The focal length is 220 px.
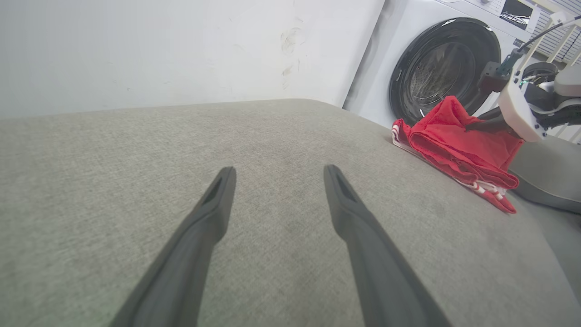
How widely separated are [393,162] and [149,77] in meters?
0.46

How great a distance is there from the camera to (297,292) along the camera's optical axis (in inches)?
4.42

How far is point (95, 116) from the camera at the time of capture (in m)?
0.21

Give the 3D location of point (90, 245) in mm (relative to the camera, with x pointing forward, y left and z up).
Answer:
(102, 96, -43)

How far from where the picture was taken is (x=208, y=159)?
0.19 metres

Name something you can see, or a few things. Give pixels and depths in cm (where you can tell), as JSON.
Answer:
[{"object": "folded red jersey", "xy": [454, 146], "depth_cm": 32.0}, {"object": "washing machine", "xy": [445, 63]}]

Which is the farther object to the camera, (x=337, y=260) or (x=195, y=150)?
(x=195, y=150)

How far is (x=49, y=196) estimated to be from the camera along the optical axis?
117 mm

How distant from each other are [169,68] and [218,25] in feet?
0.46

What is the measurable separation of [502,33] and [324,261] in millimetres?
980

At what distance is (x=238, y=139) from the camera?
9.31 inches

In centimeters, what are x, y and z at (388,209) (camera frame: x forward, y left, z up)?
(20.5, -9.0, -4.9)

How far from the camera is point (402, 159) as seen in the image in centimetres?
32.5

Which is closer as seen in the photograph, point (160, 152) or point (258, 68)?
point (160, 152)

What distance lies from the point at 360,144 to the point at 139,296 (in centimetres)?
31.4

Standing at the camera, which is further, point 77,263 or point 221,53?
point 221,53

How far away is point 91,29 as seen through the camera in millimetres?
327

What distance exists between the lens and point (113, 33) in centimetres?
34.9
